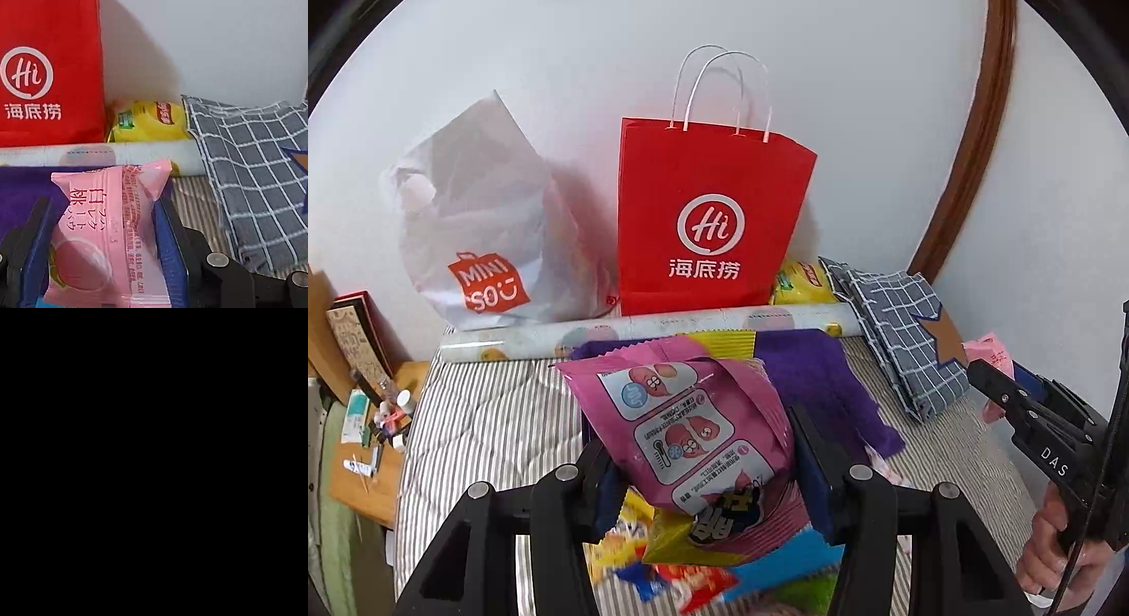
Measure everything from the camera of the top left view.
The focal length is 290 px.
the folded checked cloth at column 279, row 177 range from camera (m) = 0.422
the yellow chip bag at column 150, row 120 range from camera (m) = 0.502
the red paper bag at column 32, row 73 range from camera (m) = 0.382
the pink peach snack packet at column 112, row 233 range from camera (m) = 0.100
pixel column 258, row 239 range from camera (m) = 0.333
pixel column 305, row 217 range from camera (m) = 0.369
